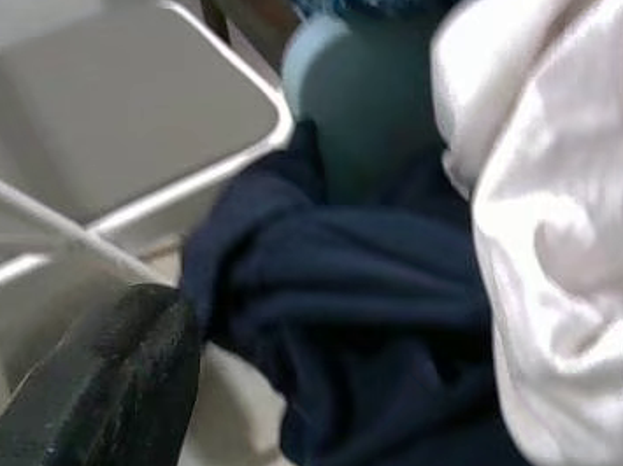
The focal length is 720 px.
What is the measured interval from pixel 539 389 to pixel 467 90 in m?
0.098

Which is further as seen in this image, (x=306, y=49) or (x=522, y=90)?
(x=306, y=49)

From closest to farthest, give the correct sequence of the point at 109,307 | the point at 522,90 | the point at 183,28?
the point at 109,307
the point at 522,90
the point at 183,28

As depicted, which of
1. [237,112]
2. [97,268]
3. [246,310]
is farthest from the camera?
[237,112]

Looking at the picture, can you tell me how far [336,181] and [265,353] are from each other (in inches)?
6.00

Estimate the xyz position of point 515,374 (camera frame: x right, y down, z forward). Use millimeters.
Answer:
(53, 37, 180)

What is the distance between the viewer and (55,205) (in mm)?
663

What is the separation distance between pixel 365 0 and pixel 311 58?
4.6 cm

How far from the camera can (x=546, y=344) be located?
0.576 feet

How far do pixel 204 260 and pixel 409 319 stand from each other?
89 mm

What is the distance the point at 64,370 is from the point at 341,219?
0.184 metres

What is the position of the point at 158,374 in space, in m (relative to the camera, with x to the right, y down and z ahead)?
(-0.017, 0.016, 0.082)

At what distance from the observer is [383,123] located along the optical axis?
369 millimetres

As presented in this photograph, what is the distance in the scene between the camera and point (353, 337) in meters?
0.237

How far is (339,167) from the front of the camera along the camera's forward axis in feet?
1.260

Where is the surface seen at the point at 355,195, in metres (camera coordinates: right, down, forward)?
(0.024, -0.020, 0.391)

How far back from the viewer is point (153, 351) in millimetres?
82

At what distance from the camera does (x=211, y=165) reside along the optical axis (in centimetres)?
69.5

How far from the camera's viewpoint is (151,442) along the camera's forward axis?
8.1cm

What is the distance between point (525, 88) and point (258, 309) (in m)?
0.116

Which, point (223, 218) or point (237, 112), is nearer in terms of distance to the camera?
point (223, 218)

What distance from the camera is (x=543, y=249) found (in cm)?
19.1

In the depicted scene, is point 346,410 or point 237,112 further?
point 237,112
